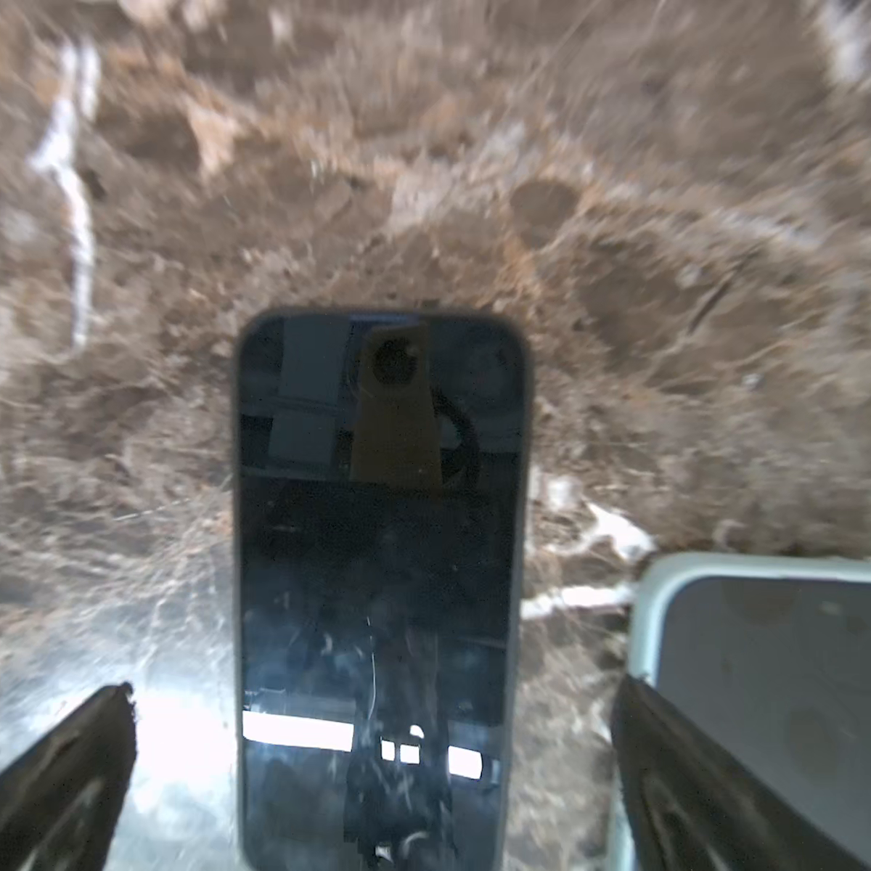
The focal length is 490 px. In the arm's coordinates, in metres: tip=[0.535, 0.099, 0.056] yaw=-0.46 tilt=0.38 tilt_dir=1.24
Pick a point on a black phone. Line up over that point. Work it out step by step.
Black phone: pixel (377, 574)
Where the gripper would land: (373, 617)
Gap right in the image: about 0.001 m
Gap up in the image: about 0.012 m
Image right, in the arm's axes = (cos(yaw), sin(yaw)) = (cos(-0.46), sin(-0.46)) = (0.896, -0.444)
Image up, in the arm's axes = (-sin(yaw), cos(yaw)) = (0.444, 0.896)
Move = gap right * image right + gap up * image up = 0.001 * (0.896, -0.444) + 0.012 * (0.444, 0.896) = (0.006, 0.010) m
New position = tip + move = (0.535, 0.099) + (0.006, 0.010) = (0.541, 0.109) m
Length of the move = sqrt(0.006^2 + 0.010^2) = 0.012 m
Lined up to begin with (within 0.02 m)? 0.012 < 0.02, so yes
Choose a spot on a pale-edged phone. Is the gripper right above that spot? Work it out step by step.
Pale-edged phone: pixel (792, 679)
Where the gripper would land: (373, 617)
Gap right in the image: about 0.107 m
Gap up in the image: about -0.011 m
Image right, in the arm's axes = (cos(yaw), sin(yaw)) = (cos(-0.46), sin(-0.46)) = (0.896, -0.444)
Image up, in the arm's axes = (-sin(yaw), cos(yaw)) = (0.444, 0.896)
Move = gap right * image right + gap up * image up = 0.107 * (0.896, -0.444) + (-0.011) * (0.444, 0.896) = (0.091, -0.057) m
New position = tip + move = (0.535, 0.099) + (0.091, -0.057) = (0.626, 0.042) m
Length of the move = sqrt(0.091^2 + (-0.057)^2) = 0.107 m
Lined up (within 0.02 m)? 0.107 >= 0.02, so no
